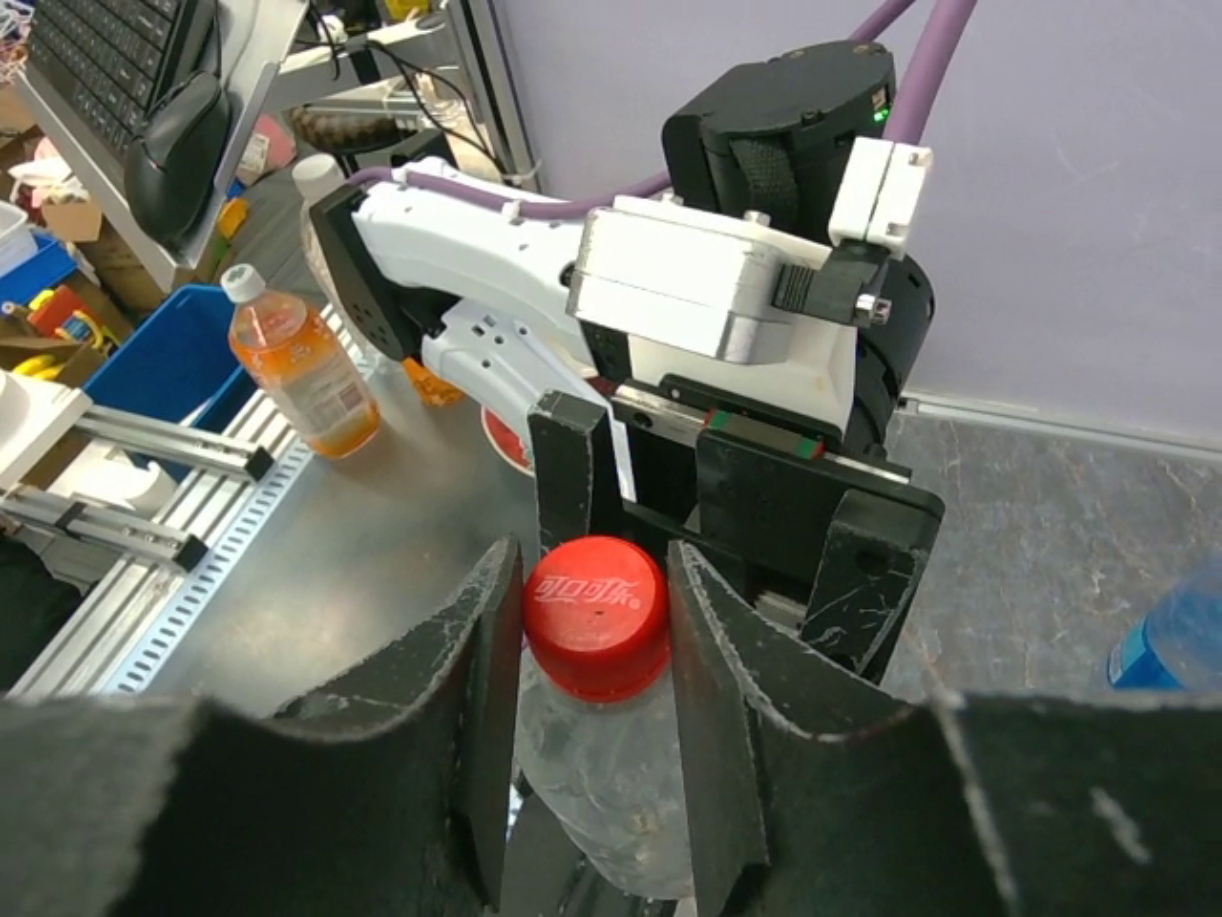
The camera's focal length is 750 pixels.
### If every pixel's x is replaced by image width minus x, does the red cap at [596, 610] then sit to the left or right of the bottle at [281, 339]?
Left

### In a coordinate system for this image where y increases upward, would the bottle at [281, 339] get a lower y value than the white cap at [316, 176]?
Yes

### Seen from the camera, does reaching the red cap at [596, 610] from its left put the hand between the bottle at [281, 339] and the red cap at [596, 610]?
Yes

